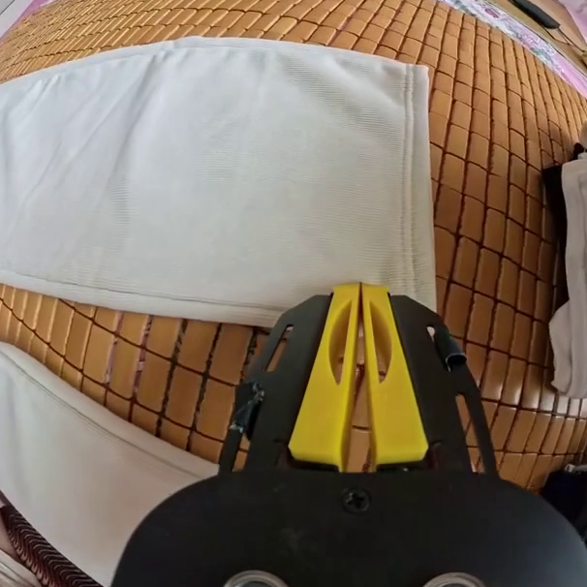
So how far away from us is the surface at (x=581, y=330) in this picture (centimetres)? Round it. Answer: 12 cm.
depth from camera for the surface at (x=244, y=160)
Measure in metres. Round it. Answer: 0.17 m.
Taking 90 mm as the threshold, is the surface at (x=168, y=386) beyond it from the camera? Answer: Yes.
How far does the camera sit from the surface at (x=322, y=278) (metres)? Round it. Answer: 0.16 m.
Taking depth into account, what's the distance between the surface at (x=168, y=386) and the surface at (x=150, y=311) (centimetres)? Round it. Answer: 5 cm.
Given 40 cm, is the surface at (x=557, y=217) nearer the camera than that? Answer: Yes.
